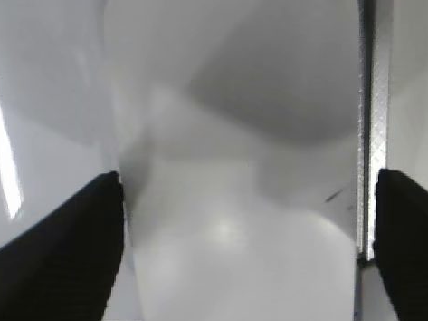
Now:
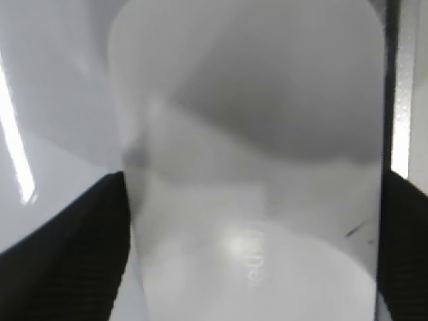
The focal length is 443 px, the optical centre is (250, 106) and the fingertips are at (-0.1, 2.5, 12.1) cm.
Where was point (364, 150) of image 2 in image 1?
[341, 122]
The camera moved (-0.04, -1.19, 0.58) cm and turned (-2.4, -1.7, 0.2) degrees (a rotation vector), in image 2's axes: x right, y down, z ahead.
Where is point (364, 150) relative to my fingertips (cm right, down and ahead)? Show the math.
Match in image 1: (341, 122)
Lens distortion: small
With the camera's turn undone = (341, 122) rotated by (2.4, 1.7, -0.2) degrees = (355, 103)
Parallax in y = 103 - 150 = -47 px
Pixels from centre = 103 - 106 = -3 px
Depth = (focal length · move down - pixels from centre · move ahead) / parallax = (443 · (-1.19) - (-3) · 0.58) / (-47) = (-527.17 - (-1.74)) / (-47) = -525.43 / (-47) = 11.2 cm
Right of the camera = (x - centre x) · depth / focal length = (364 - 250) · 11.2 / 443 = 2.9 cm
Down from the camera = (y - centre y) · depth / focal length = (150 - 106) · 11.2 / 443 = 1.1 cm
Offset = (right, down, depth) - fingertips = (2.9, 1.1, 11.2) - (-0.1, 2.5, 12.1) = (3.0, -1.4, -0.9) cm
Between the fingers? maybe
